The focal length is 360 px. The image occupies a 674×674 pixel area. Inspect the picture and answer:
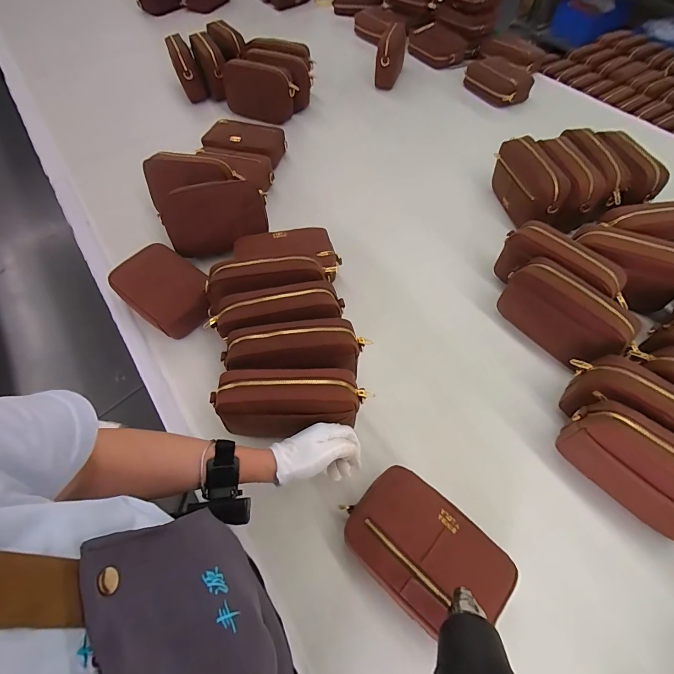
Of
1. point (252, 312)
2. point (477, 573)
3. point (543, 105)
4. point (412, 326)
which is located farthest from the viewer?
point (543, 105)

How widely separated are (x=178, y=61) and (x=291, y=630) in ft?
4.212

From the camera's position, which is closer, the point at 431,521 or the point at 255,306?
the point at 431,521

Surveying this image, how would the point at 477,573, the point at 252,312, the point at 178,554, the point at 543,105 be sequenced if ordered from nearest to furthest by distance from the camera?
the point at 178,554
the point at 477,573
the point at 252,312
the point at 543,105

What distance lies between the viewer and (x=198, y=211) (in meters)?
0.708

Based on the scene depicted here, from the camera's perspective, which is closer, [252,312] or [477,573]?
[477,573]

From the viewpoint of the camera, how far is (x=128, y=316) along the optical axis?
65.7 centimetres

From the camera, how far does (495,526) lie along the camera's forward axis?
1.659 ft

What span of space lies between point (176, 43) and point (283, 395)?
1090 mm

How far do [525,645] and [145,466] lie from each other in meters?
0.496

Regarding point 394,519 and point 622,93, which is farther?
point 622,93

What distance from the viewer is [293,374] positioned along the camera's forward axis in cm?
47.6

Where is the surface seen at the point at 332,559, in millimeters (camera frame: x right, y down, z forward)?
(-6, 292, 468)

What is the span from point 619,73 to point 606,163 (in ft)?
3.072

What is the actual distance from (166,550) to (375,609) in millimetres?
332

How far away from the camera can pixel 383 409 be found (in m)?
0.608

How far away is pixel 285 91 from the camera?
3.017 feet

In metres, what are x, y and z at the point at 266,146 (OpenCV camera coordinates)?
(-0.166, -0.449, 0.841)

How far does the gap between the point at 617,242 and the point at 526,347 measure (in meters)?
0.222

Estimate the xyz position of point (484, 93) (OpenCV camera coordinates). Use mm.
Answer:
(438, -722, 1056)

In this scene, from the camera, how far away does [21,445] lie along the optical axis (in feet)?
0.686

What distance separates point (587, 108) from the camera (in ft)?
3.154

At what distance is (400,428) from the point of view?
58.9 centimetres
